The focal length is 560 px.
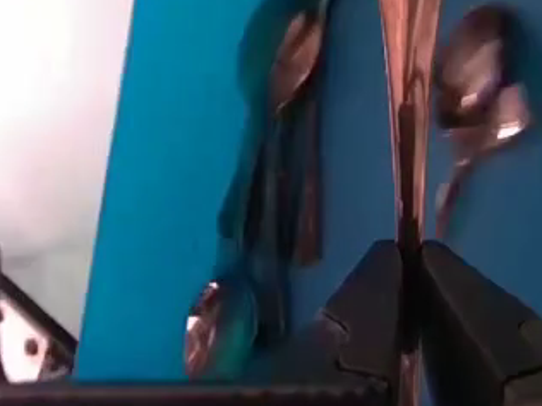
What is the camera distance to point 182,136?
235 millimetres

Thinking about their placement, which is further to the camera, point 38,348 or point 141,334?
point 38,348

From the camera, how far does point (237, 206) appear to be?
0.27m

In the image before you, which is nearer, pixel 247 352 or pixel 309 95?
pixel 309 95

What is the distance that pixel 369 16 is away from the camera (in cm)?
22.0

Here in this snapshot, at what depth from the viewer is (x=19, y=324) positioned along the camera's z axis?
0.36 meters

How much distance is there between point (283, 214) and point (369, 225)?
0.138ft

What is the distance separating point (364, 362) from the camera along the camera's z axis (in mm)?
62

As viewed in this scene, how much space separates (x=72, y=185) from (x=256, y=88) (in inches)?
5.55

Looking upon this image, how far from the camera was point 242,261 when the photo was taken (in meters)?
0.28

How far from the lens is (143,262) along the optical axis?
0.823 feet

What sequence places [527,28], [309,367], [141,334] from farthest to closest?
[141,334] → [527,28] → [309,367]

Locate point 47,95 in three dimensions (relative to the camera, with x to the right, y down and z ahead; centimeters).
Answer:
(-12.3, -6.1, 32.9)

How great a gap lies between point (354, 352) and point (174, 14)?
0.18 meters

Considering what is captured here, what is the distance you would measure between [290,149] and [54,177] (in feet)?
0.52

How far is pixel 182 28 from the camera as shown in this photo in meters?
0.21

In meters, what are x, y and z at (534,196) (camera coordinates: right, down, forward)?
(0.099, -0.002, 0.197)
